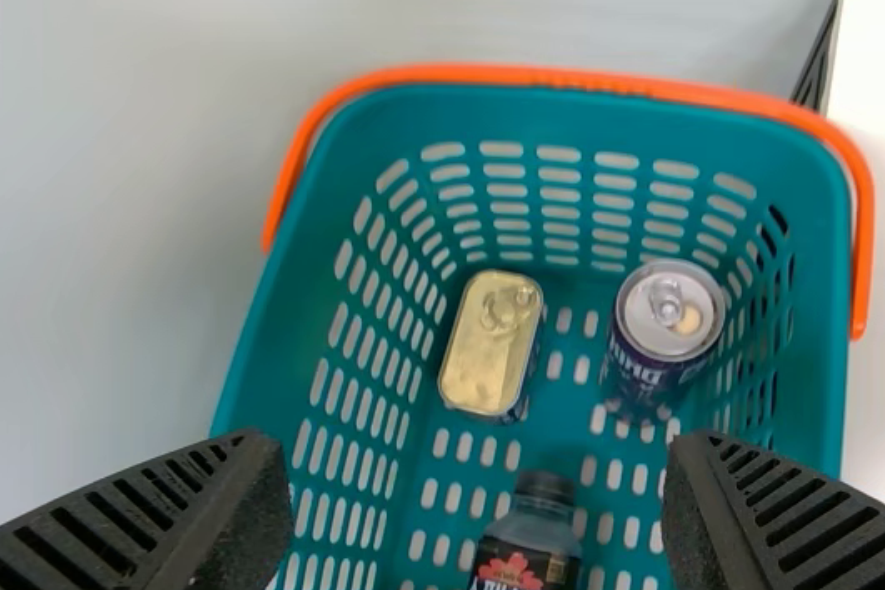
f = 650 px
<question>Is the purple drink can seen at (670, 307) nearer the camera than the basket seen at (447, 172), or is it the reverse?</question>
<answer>purple drink can</answer>
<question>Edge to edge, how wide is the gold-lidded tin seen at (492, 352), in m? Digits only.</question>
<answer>0.059</answer>
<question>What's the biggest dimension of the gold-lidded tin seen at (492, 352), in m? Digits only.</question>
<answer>0.102</answer>
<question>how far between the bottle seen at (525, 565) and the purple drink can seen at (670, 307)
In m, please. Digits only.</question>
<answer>0.170</answer>
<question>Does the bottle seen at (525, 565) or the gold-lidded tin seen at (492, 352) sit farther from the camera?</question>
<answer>gold-lidded tin</answer>
